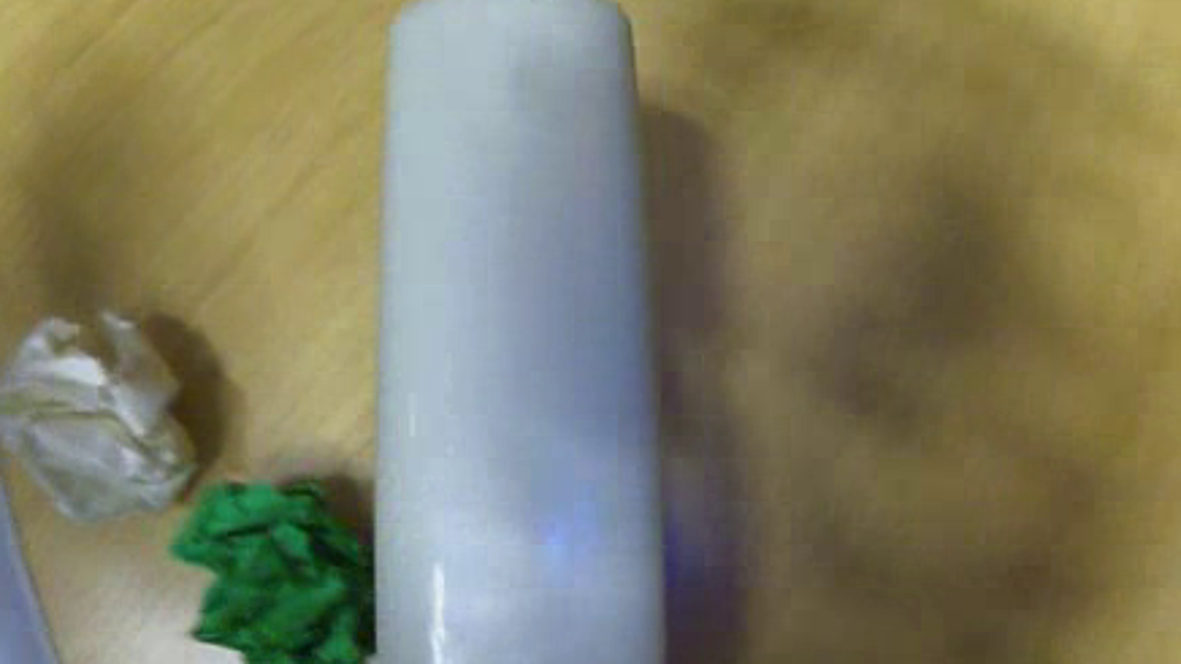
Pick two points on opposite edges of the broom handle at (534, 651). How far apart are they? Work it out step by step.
Real span ≈ 3.5 cm
Opposite edges: (377, 651), (662, 651)
Span in pixels = 662 - 377 = 285 px
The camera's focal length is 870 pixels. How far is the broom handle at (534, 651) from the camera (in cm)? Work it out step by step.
Depth = focal length * real span / span in pixels = 870 * 3.5 / 285 = 10.7 cm
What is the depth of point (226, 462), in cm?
16.3
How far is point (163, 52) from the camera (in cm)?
17.7
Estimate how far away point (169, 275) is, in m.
0.168
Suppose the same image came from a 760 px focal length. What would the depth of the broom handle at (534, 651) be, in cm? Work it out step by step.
Depth = focal length * real span / span in pixels = 760 * 3.5 / 285 = 9.3 cm
